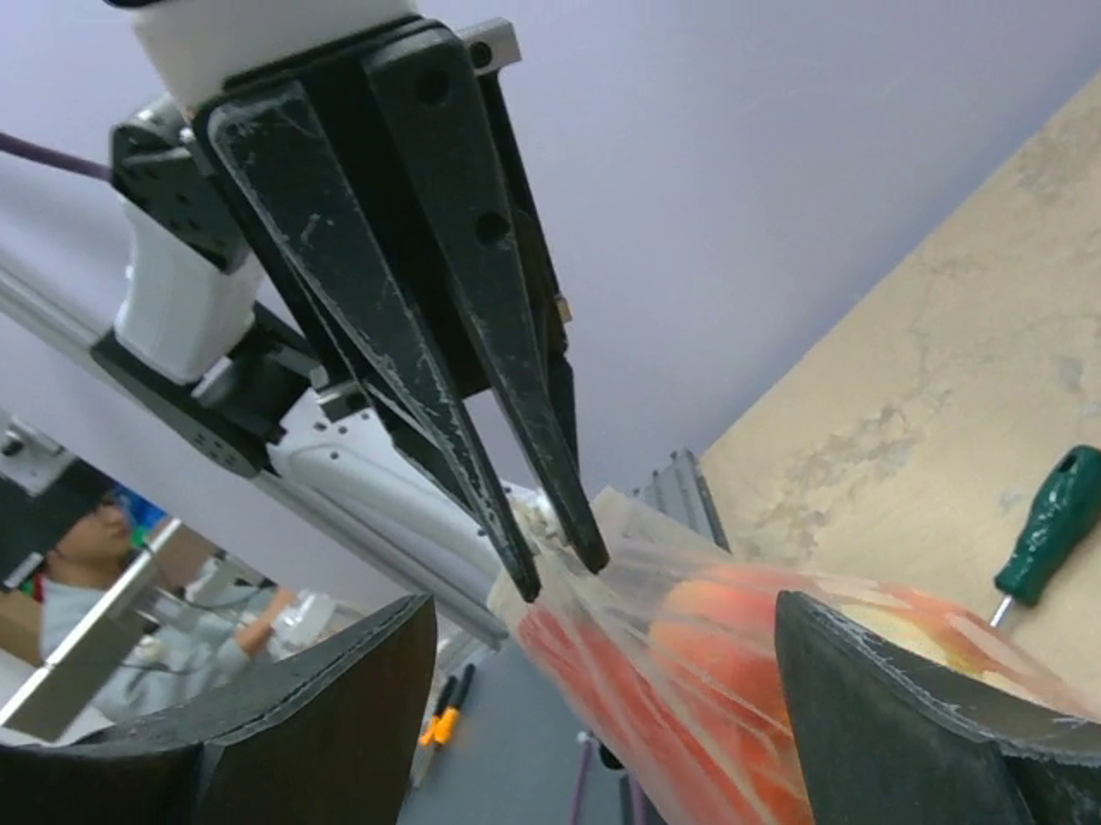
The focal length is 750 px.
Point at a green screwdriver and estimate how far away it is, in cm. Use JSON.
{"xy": [1070, 499], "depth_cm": 36.6}
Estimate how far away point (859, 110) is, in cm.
67.8
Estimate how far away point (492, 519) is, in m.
0.169
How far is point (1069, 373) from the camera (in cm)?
45.2
